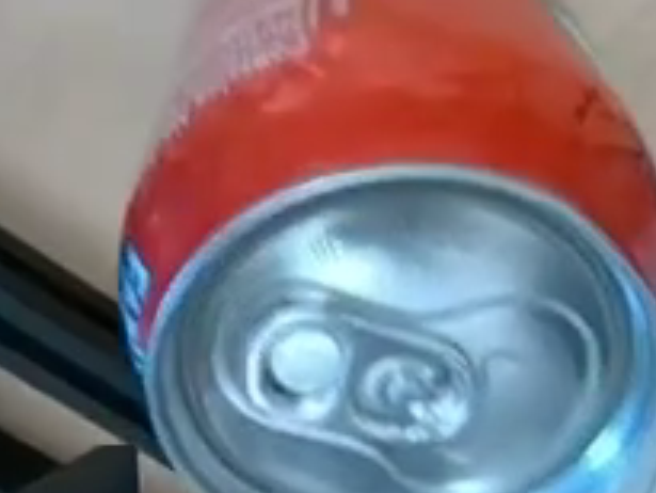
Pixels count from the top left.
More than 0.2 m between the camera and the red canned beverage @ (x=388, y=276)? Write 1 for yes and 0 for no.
0

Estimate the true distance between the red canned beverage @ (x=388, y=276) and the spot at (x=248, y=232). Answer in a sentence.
It's about 0.015 m.

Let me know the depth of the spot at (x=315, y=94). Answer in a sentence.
It's about 0.104 m away.

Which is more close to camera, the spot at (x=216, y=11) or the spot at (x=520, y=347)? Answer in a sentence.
The spot at (x=520, y=347) is closest.

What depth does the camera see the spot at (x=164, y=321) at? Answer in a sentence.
I'd estimate 0.108 m.

